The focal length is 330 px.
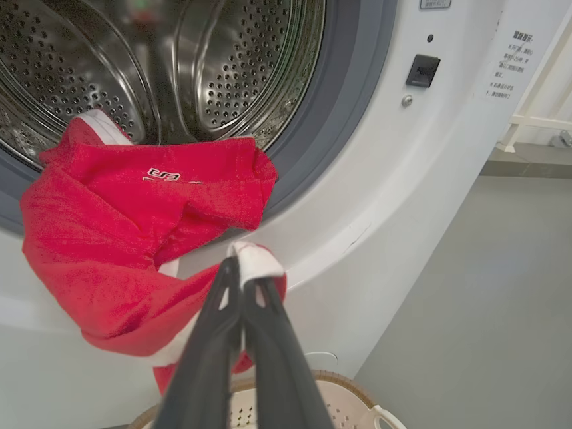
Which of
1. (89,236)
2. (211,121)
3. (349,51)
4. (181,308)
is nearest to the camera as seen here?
(181,308)

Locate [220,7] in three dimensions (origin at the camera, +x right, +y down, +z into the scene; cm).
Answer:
(-8.5, -27.0, 40.8)

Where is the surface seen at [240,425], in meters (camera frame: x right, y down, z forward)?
(-0.054, 0.246, 0.376)

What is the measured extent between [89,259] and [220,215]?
3.50 inches

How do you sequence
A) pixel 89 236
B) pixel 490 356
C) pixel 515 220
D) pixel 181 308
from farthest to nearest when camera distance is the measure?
pixel 515 220 > pixel 490 356 > pixel 89 236 > pixel 181 308

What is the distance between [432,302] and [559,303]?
33.8cm

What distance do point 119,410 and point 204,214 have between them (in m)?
0.302

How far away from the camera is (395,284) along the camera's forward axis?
38.8 centimetres

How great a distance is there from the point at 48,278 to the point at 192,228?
0.308 ft

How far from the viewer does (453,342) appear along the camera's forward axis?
63.9 cm

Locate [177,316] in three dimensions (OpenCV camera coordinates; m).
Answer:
(-0.047, 0.044, 0.136)

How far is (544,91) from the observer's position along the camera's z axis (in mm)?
1285

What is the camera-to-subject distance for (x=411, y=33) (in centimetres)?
22.3

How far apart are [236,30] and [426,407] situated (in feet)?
2.032

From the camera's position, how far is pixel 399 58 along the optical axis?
0.761 ft

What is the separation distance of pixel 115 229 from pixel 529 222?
4.187ft

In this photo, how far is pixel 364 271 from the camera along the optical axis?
1.140ft

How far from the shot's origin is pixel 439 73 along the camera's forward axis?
0.820 ft

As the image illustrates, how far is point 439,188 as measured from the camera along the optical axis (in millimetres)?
308

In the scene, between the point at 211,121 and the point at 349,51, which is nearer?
the point at 349,51

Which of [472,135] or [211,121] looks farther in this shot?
[211,121]

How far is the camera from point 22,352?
253 mm

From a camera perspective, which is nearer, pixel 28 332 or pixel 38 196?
pixel 38 196
